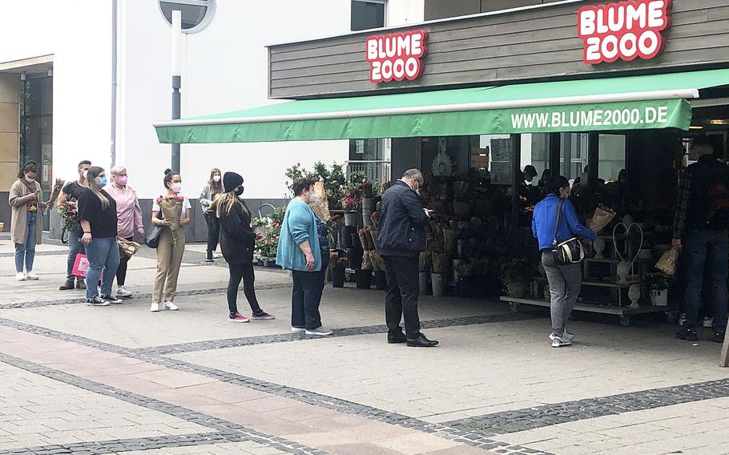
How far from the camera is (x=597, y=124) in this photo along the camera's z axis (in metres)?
9.16

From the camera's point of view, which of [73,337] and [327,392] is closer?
[327,392]

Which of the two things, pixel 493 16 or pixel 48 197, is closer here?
pixel 493 16

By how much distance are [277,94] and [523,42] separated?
4825 mm

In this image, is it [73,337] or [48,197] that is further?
[48,197]

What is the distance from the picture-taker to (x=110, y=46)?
22344 millimetres

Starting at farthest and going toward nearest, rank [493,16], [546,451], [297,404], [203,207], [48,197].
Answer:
1. [48,197]
2. [203,207]
3. [493,16]
4. [297,404]
5. [546,451]

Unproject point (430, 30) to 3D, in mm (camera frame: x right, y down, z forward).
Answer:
(849, -2526, 13398)

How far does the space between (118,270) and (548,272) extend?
6.42 metres

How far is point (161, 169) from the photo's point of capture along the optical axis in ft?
74.9

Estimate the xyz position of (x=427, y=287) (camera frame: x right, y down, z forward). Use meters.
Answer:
(0.87, 0.84, 14.43)

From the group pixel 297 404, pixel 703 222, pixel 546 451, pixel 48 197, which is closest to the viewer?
pixel 546 451

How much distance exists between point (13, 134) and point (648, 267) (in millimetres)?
20003

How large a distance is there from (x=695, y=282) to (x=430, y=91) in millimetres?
4537

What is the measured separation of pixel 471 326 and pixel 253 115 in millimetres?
4072

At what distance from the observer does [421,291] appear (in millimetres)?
14414

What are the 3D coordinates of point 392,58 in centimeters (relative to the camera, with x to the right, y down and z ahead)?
(38, -223, 1378)

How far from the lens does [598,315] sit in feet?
39.7

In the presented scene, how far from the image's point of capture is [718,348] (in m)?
10.1

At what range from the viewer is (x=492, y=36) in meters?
12.5

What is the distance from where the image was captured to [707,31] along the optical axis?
1011 centimetres

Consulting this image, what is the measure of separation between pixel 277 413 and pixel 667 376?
3.42 m

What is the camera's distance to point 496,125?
9.98 meters
